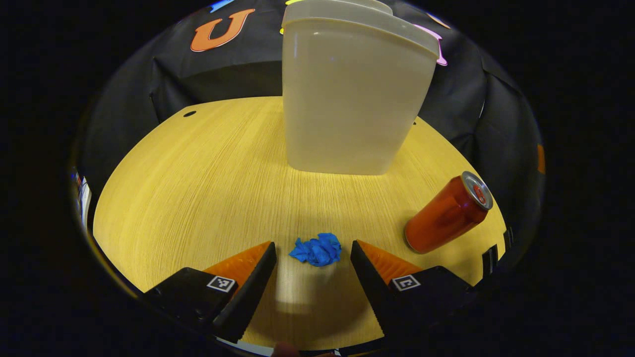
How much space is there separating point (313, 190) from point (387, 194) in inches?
4.26

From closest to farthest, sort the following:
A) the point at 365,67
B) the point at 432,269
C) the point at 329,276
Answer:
the point at 432,269, the point at 365,67, the point at 329,276

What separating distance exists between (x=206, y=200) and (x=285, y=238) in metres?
0.12

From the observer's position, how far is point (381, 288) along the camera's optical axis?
0.219 ft

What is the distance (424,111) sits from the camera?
1.762ft

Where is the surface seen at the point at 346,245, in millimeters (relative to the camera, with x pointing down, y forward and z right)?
(82, 158, 32)

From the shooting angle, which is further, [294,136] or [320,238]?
[294,136]

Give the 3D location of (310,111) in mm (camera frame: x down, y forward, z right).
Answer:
(-84, 154, -7)

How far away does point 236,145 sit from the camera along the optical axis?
0.26 metres

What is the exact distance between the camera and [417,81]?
112mm

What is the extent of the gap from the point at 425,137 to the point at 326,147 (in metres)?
0.38

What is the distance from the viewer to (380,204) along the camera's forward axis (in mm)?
201

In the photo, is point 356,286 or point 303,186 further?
point 303,186

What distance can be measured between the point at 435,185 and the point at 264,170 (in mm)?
307

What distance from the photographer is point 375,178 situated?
0.774 feet

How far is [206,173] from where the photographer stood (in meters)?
0.20

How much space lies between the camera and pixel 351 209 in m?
0.19
